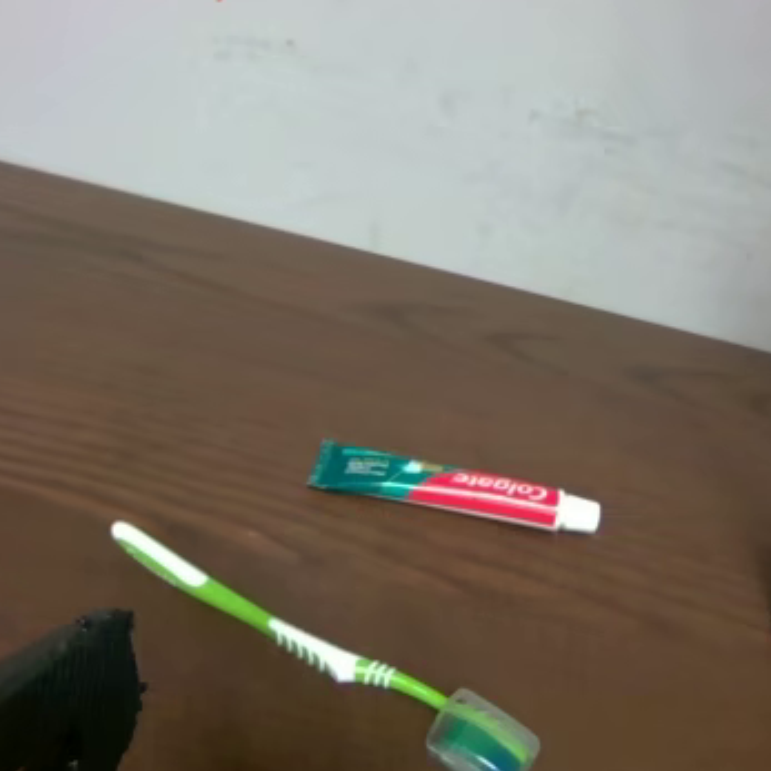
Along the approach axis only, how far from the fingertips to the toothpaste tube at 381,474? 0.235 meters
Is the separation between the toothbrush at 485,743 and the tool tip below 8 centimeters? no
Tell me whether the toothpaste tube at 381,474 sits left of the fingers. yes
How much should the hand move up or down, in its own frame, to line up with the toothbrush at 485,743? down: 0.151 meters
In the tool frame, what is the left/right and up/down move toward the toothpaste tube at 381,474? left: 0.043 meters / down: 0.127 meters
